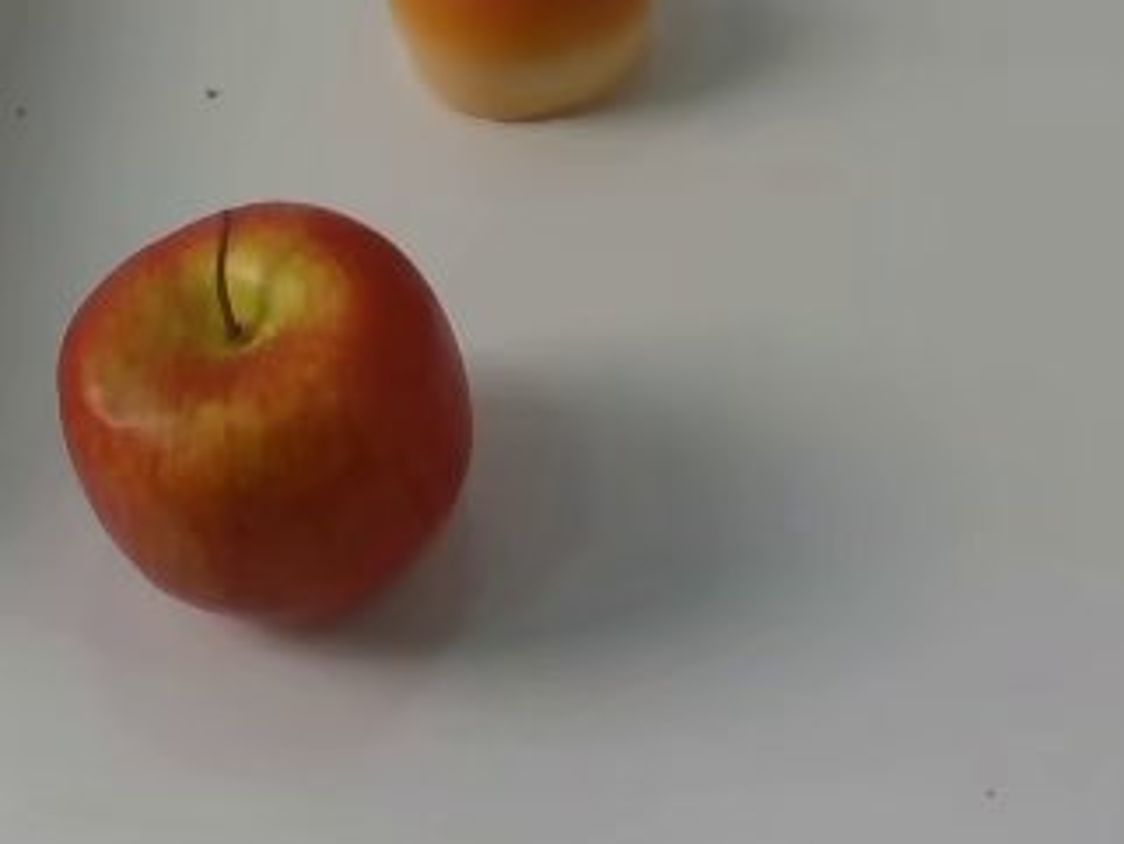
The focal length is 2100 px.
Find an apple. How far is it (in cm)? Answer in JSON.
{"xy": [260, 376], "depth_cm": 39.0}
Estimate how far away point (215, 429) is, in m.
0.39
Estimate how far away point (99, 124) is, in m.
0.54
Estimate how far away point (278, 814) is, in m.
0.41
